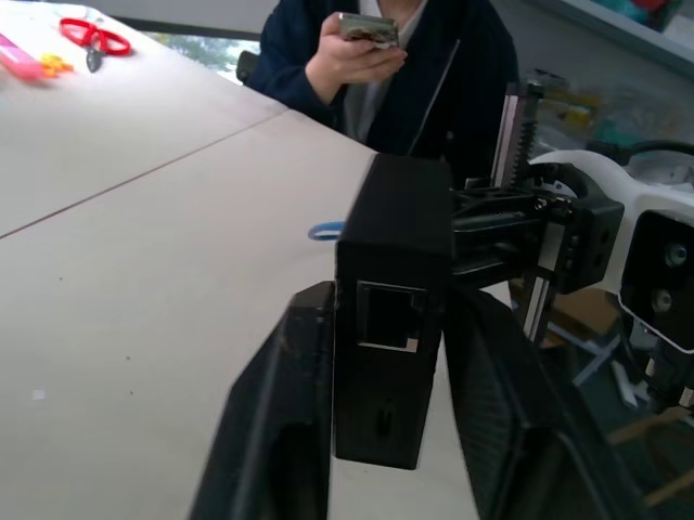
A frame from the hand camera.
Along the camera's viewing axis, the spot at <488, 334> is 0.073m out.
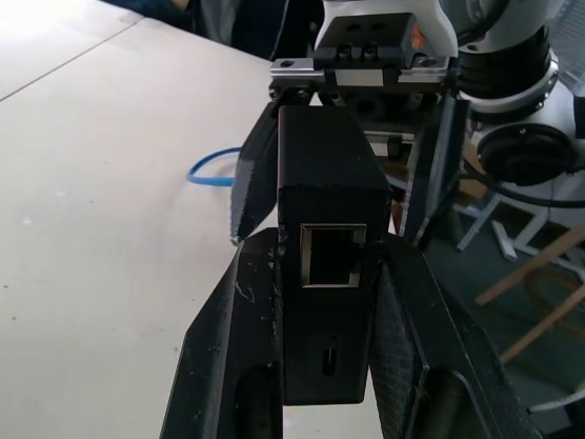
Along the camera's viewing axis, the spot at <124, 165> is 0.351m out.
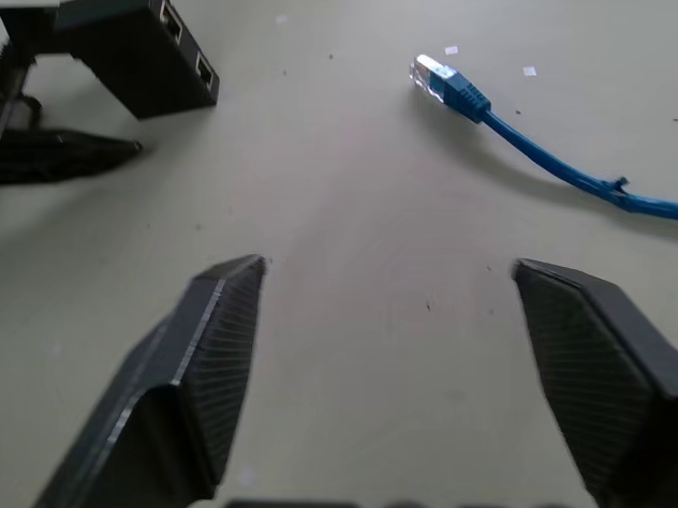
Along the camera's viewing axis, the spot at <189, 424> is 0.062m out.
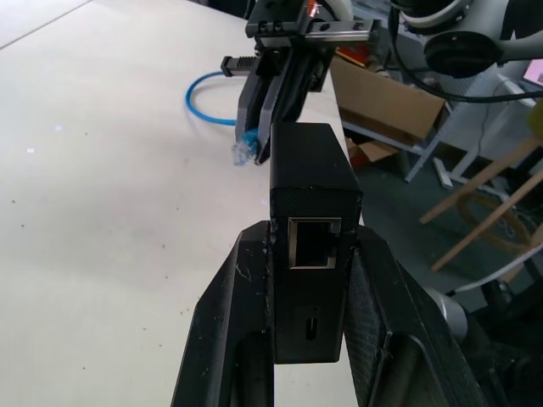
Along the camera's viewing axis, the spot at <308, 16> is 0.195m out.
